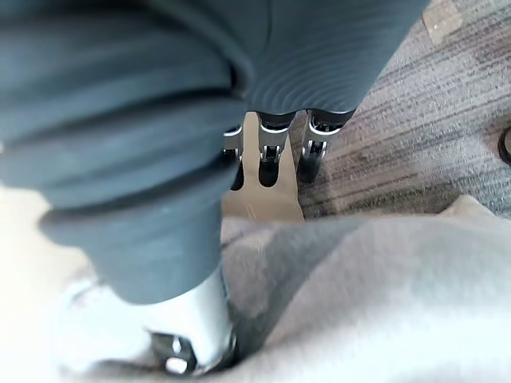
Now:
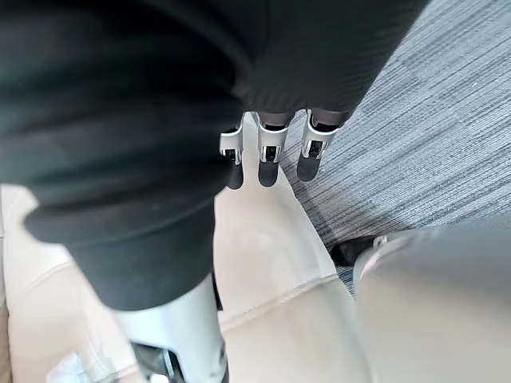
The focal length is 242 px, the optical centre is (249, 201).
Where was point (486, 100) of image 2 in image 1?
out of view
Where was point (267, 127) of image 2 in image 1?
on the gripper
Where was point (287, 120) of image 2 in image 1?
on the gripper
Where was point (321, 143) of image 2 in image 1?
on the gripper
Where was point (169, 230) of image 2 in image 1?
on the gripper
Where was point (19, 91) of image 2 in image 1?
on the gripper
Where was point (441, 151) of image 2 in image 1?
out of view
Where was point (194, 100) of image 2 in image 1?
on the gripper
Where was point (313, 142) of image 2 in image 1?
on the gripper
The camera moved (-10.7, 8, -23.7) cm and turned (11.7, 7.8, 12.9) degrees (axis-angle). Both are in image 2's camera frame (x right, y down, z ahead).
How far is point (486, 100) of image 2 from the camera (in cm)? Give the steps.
Match in image 1: out of view, so can't triangulate
Estimated depth: about 48.3 cm
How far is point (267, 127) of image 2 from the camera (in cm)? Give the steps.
Match in image 1: it moves with the camera, so can't triangulate
Estimated depth: about 14.8 cm
